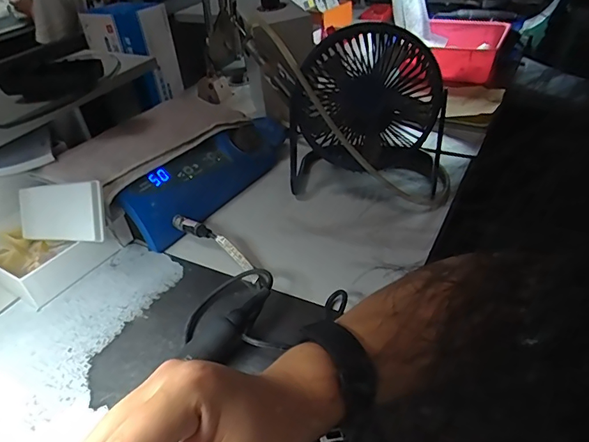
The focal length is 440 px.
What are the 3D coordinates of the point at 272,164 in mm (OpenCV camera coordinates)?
(-32, -80, 634)

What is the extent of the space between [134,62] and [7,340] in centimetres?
40.1

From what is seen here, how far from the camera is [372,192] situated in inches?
22.23

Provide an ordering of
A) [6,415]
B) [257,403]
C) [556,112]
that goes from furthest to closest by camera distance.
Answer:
[556,112] > [6,415] > [257,403]

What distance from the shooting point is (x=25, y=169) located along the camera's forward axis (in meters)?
0.51

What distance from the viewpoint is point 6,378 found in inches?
15.19

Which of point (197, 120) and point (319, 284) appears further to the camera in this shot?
point (197, 120)

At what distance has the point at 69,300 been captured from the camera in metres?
0.46

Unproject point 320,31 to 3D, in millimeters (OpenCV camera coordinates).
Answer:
(60, -439, 1033)

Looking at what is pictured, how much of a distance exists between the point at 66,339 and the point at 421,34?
890mm

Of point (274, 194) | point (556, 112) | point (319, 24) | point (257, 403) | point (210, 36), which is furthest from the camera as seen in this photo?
point (319, 24)

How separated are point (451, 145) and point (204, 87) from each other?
1.413ft

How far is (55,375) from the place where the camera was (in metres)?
0.38

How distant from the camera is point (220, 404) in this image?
8.33 inches

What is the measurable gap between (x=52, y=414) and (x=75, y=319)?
0.333 ft

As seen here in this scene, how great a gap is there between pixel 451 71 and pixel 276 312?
641 millimetres

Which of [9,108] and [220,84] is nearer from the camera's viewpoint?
[9,108]

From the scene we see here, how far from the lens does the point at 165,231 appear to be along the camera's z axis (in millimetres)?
498

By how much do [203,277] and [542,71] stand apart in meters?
0.84

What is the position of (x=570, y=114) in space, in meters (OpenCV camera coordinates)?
(0.538, -0.208, 0.862)

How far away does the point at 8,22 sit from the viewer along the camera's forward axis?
172.3 cm

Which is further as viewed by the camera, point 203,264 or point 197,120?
point 197,120

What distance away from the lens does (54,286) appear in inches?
17.94
